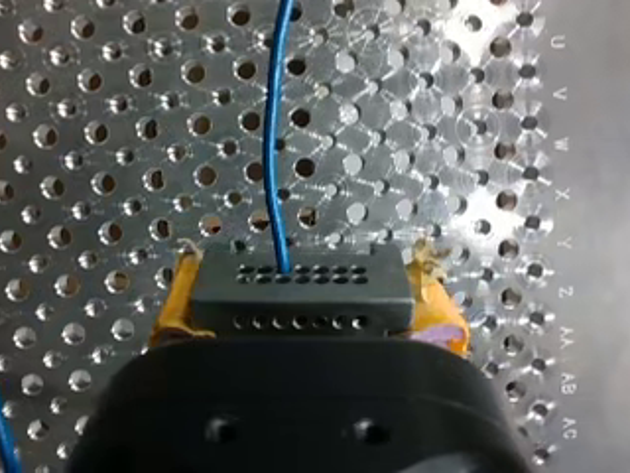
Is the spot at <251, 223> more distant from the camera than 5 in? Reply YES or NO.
YES

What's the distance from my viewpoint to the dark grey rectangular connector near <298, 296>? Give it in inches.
4.3 in, roughly.

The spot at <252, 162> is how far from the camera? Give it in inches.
Its depth is about 9.3 in.

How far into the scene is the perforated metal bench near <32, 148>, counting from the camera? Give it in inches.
Around 9.1 in.

